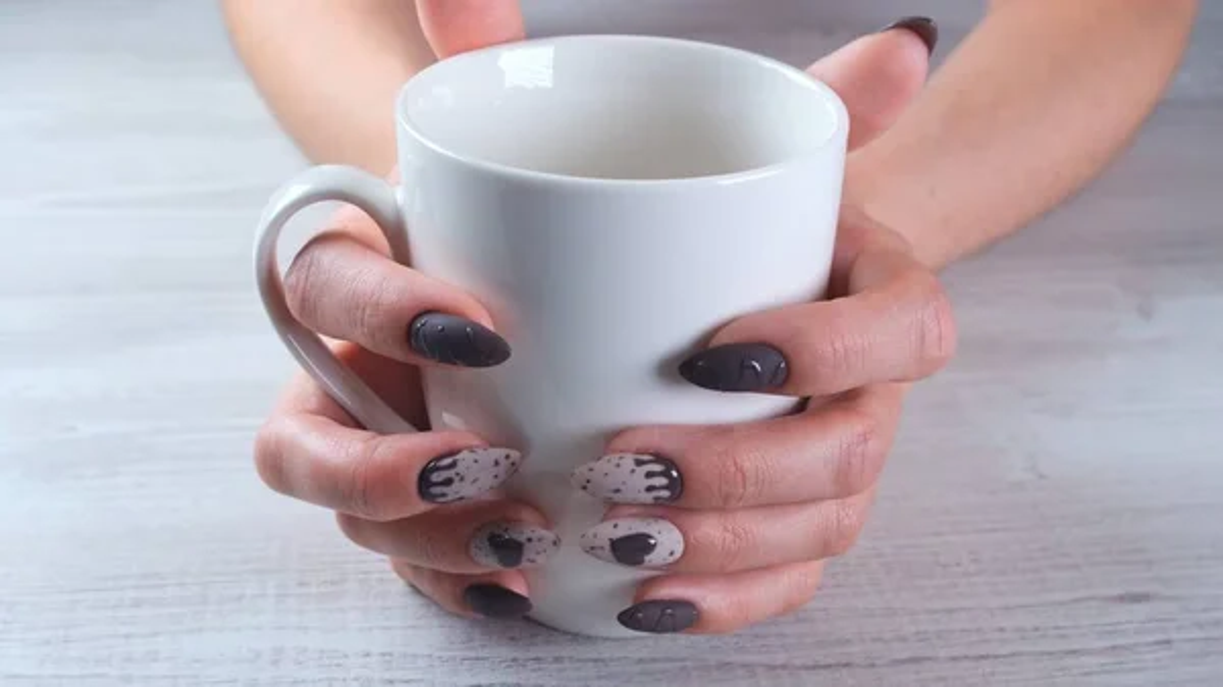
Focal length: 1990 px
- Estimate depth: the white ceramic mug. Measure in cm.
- about 35.4 centimeters
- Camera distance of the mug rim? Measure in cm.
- about 35.0 centimeters
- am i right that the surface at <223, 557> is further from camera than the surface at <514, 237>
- yes
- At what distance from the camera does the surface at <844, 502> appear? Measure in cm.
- about 41.2 centimeters
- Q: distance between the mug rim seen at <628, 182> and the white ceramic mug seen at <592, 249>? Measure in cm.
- about 1.4 centimeters
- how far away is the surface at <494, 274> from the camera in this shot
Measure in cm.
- about 36.6 centimeters
